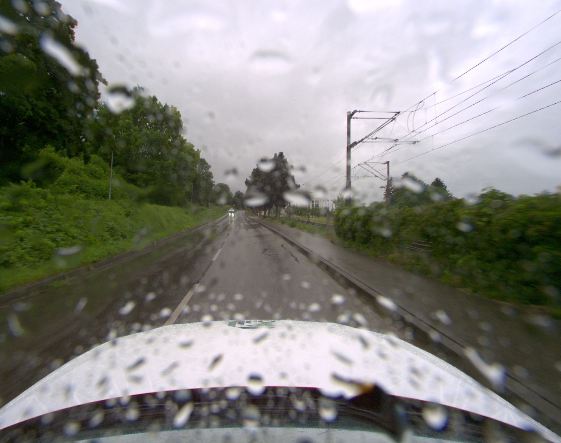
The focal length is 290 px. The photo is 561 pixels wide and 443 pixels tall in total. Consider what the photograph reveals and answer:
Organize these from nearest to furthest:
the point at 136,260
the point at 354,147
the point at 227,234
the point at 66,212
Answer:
the point at 66,212 → the point at 136,260 → the point at 354,147 → the point at 227,234

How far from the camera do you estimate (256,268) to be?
7943 mm

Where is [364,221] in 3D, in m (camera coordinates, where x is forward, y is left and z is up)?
(10.39, -2.82, 0.02)

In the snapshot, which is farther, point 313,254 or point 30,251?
point 313,254

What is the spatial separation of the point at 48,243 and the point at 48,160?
1732 cm

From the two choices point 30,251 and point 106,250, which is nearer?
point 30,251

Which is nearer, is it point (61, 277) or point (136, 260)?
point (61, 277)

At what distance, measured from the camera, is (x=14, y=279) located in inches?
201

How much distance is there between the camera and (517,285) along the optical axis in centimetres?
472

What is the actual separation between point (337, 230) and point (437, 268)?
651cm

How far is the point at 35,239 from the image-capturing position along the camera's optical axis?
22.2 feet

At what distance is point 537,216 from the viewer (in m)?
4.31

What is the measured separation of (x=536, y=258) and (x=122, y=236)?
12.6 meters

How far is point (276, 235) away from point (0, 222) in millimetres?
13785

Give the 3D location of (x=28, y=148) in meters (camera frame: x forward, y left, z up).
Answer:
(18.59, 18.05, 5.16)

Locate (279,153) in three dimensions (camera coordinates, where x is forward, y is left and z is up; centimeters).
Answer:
(4394, 47, 1029)

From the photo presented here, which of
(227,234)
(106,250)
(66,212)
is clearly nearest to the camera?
(106,250)

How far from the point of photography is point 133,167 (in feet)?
128

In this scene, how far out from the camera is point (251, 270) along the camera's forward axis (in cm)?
756

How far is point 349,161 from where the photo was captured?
16254mm

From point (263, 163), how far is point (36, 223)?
56.4m

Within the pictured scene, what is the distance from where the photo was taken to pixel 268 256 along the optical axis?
10.0 meters

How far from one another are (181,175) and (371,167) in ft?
87.0
